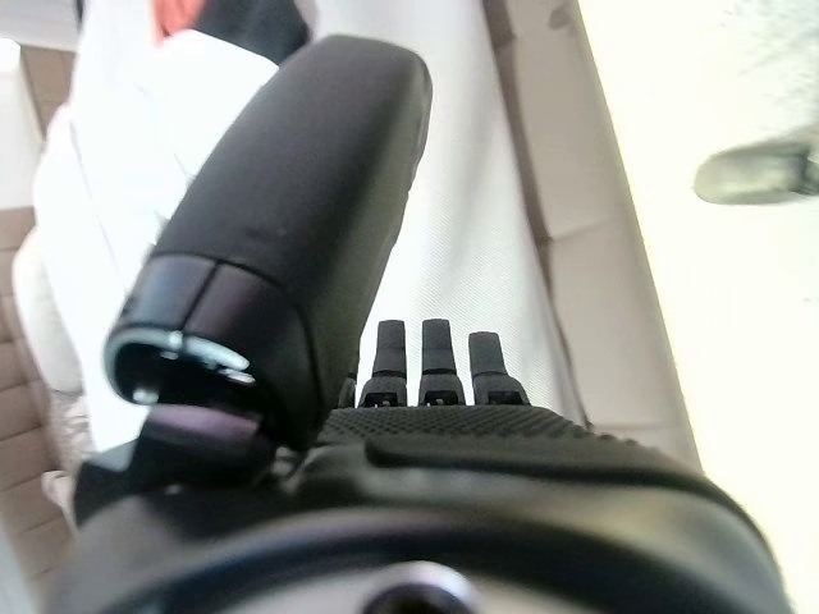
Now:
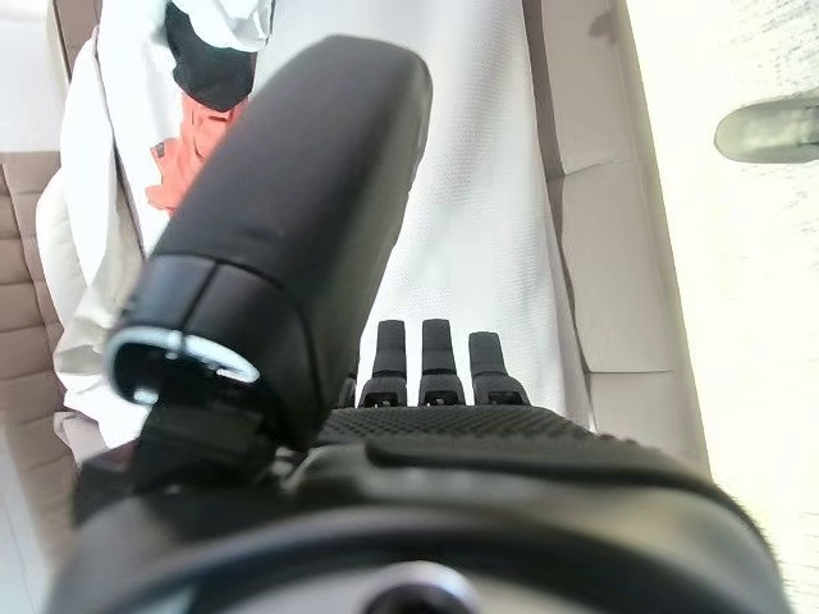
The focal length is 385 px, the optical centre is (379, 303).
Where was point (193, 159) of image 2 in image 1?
hidden
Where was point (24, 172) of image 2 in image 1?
out of view
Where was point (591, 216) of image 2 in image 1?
[580, 280]
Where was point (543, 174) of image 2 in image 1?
[528, 245]
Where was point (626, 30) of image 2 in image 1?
[598, 96]
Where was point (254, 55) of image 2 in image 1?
hidden
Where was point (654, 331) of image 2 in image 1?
[653, 391]
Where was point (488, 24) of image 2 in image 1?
[460, 106]
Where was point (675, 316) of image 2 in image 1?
[672, 375]
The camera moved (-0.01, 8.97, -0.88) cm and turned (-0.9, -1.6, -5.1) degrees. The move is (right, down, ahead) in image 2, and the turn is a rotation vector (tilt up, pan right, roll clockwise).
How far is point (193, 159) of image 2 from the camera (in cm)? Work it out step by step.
Same point in image 1: hidden, so can't triangulate
Estimated depth ≈ 56.4 cm
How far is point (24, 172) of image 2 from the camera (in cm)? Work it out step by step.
Same point in image 1: out of view, so can't triangulate
Estimated depth ≈ 170.1 cm
